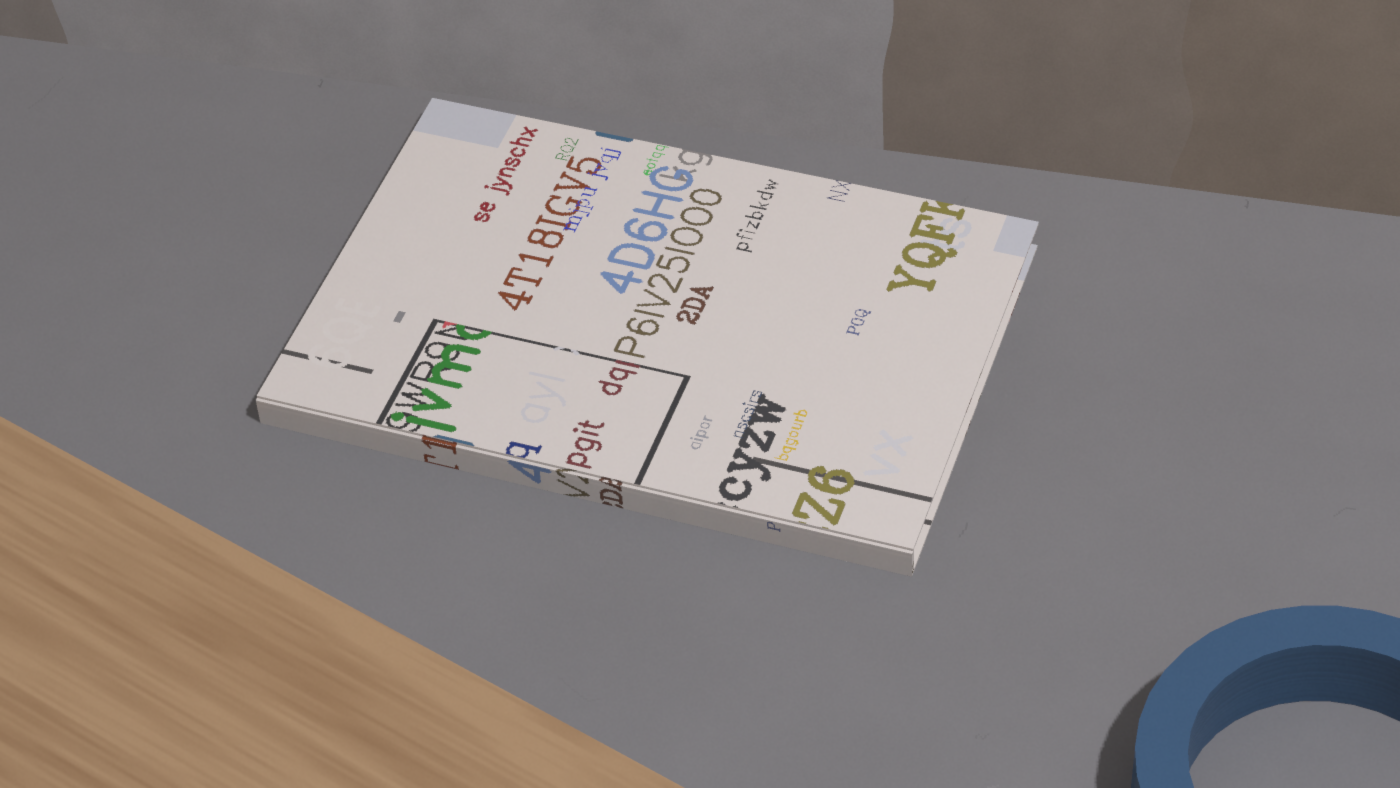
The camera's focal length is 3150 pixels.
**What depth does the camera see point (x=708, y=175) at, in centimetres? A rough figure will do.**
97

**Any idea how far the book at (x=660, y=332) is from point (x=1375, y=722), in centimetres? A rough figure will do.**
24

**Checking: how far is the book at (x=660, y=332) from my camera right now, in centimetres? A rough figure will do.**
93

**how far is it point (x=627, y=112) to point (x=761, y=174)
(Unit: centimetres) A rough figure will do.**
34

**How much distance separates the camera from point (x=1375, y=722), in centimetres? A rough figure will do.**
83

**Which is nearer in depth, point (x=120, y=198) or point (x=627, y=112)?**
point (x=120, y=198)

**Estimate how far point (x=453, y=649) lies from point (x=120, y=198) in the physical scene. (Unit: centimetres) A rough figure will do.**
22

